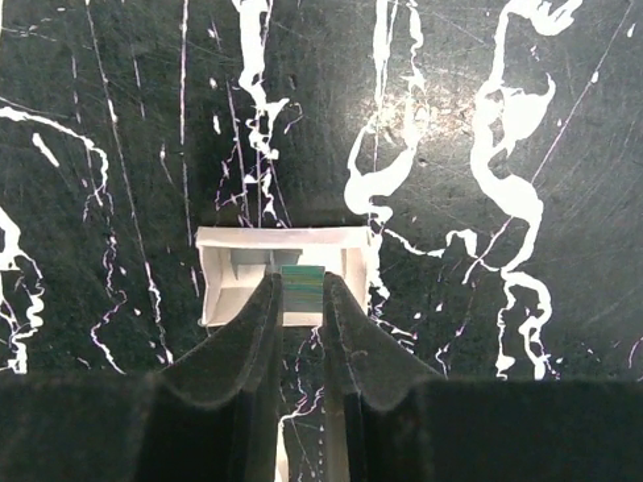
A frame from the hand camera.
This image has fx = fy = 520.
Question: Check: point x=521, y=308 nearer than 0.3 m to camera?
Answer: Yes.

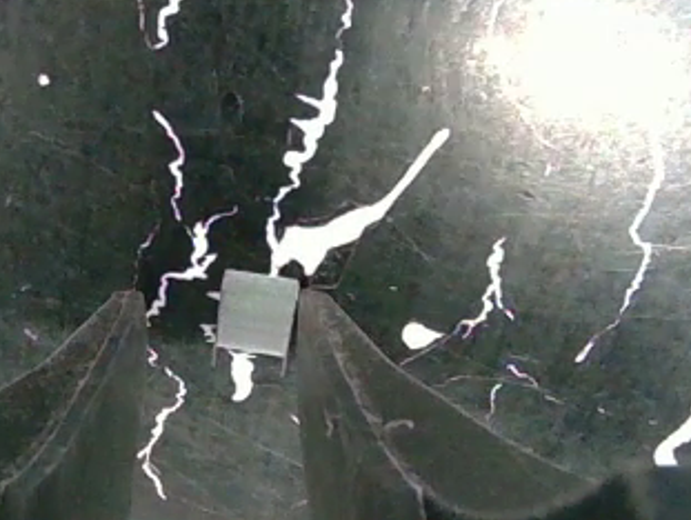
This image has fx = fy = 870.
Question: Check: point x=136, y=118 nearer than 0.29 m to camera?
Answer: Yes.

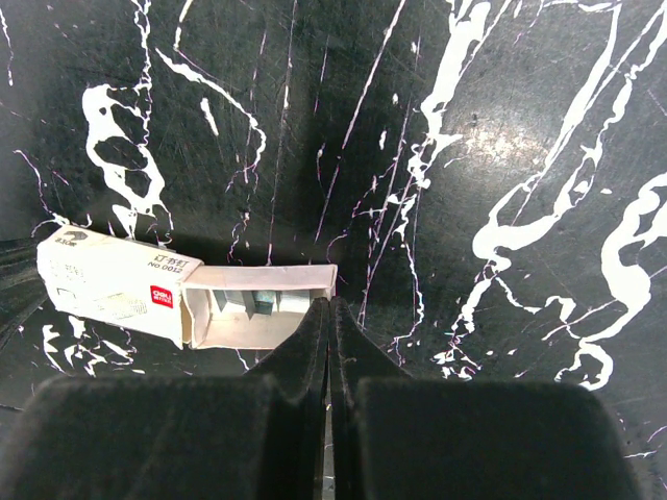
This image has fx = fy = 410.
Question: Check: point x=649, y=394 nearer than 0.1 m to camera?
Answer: No.

